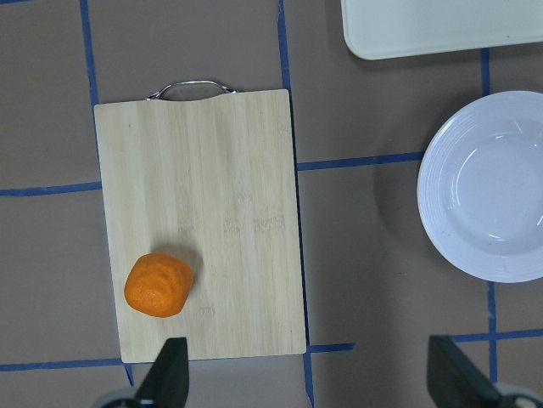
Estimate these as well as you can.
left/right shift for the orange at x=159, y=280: Left 14.0 cm.
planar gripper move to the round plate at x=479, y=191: Right 24.1 cm, up 3.7 cm.
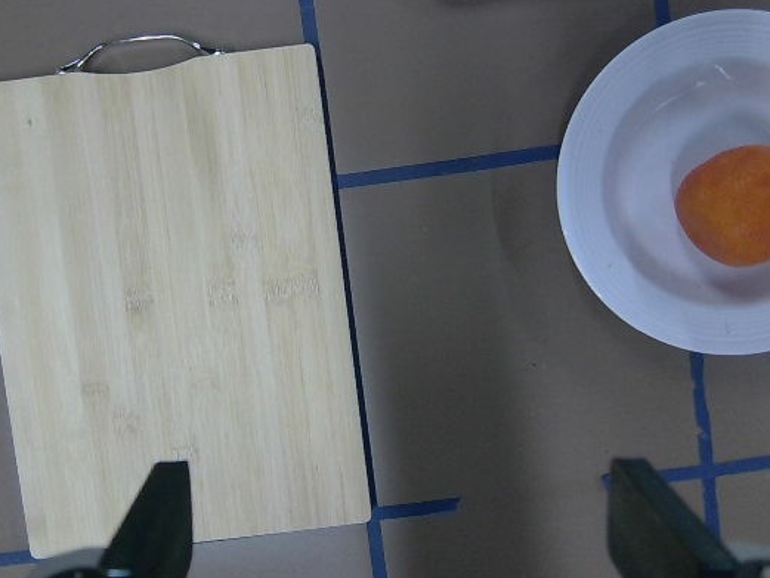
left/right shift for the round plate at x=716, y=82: Right 23.4 cm.
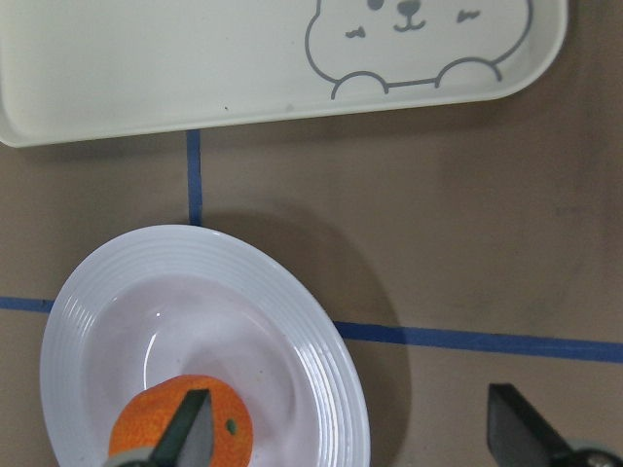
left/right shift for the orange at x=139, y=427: Left 10.2 cm.
